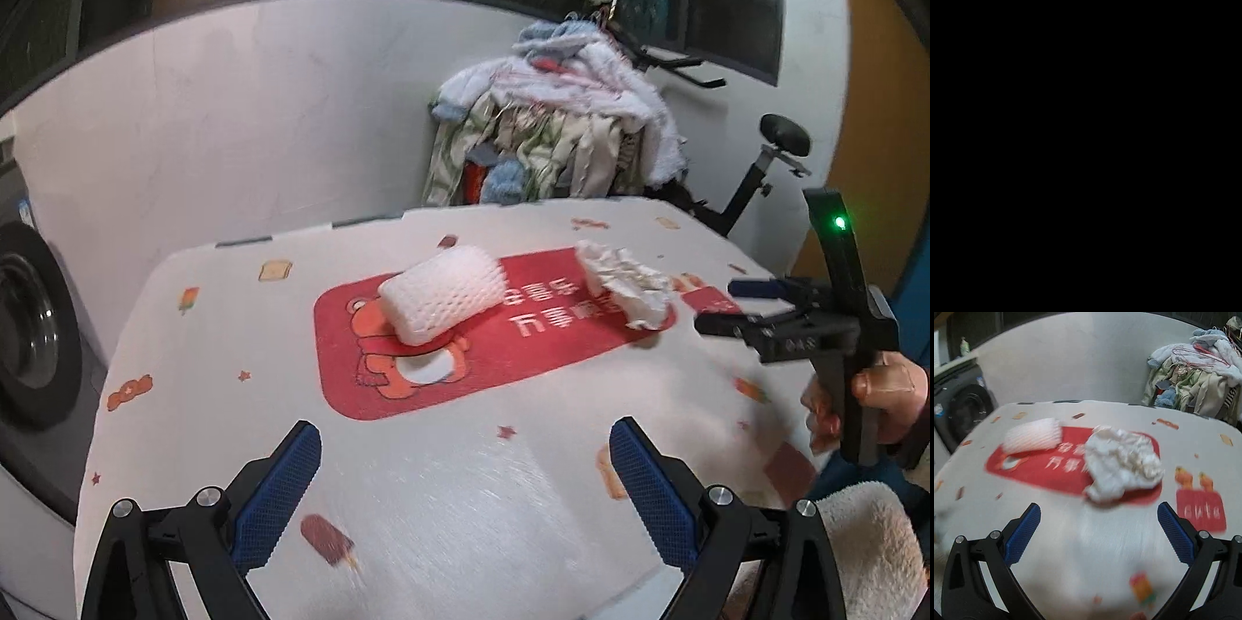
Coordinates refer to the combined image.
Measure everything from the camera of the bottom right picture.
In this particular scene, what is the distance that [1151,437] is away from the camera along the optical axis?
11.30 inches

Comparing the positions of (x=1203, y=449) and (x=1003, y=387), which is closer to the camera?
(x=1203, y=449)

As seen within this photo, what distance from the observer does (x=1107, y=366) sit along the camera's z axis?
34.00 inches

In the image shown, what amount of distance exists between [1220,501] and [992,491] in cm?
40.9

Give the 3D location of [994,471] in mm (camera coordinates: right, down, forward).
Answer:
(-204, 13, 271)

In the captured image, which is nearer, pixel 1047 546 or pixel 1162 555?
pixel 1162 555

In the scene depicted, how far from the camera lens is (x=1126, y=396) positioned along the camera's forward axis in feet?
3.36

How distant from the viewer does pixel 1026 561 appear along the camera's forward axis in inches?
5.90

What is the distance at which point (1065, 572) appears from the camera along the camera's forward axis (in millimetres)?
139

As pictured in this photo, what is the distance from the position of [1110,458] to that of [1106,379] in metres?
0.98

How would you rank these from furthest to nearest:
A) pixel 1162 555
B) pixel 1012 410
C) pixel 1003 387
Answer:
pixel 1003 387
pixel 1012 410
pixel 1162 555

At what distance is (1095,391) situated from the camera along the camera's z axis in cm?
101.6

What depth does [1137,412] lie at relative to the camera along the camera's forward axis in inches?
14.44

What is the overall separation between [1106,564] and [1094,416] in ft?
1.11

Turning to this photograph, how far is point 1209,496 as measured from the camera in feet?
0.56

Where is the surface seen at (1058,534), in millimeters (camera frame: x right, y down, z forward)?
(-40, 90, 175)

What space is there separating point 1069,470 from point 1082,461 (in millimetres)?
30

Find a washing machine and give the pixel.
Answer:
[966, 411]
